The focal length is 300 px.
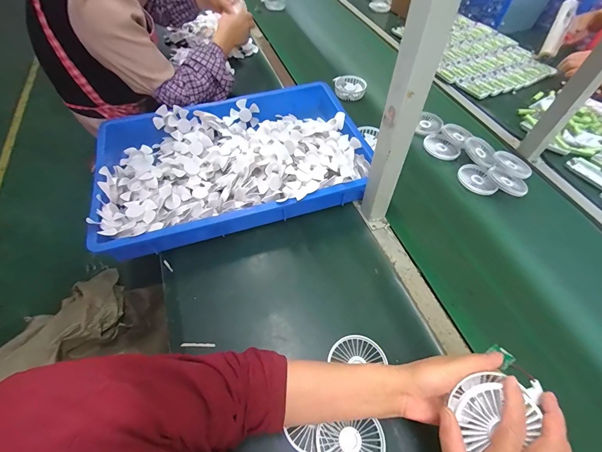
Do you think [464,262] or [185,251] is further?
[464,262]

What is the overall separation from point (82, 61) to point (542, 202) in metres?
1.104

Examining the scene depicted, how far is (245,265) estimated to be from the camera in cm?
57.7

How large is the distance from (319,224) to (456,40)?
95.4 centimetres

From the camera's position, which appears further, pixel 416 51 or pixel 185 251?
pixel 185 251

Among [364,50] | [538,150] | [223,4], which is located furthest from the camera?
[364,50]

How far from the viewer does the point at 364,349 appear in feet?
1.560

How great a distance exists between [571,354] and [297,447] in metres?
0.512

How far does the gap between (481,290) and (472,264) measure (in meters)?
0.058

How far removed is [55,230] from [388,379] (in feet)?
5.329

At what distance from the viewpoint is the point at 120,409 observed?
19.8cm

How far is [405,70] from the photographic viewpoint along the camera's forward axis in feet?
1.261

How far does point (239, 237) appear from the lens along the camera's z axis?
1.992 ft

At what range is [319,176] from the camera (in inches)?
22.68

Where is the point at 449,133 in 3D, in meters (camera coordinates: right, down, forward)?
(0.379, -0.235, 0.773)

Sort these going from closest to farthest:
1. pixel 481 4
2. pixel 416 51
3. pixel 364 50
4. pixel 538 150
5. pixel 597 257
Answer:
pixel 416 51 → pixel 597 257 → pixel 538 150 → pixel 364 50 → pixel 481 4

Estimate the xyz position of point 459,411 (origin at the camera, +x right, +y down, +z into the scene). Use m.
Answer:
(0.169, 0.197, 0.321)

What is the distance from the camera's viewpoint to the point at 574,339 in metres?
0.540

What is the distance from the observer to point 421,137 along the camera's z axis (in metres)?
0.768

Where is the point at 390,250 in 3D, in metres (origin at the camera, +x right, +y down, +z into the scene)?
(0.171, 0.047, 0.578)

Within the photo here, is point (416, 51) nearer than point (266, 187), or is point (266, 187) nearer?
point (416, 51)

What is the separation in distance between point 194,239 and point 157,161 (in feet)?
0.823

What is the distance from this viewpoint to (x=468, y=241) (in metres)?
0.673
